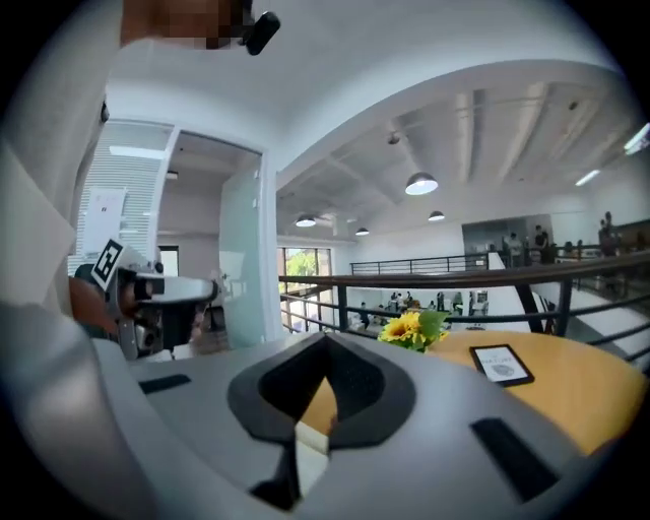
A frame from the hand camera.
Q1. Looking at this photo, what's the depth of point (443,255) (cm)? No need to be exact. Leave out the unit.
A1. 458

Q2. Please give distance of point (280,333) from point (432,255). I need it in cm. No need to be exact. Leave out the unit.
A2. 559

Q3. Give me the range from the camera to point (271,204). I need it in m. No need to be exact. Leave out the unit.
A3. 1.42

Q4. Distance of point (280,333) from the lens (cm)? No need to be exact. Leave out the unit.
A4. 138

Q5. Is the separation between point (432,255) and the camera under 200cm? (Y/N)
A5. N

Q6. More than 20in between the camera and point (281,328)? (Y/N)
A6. Y

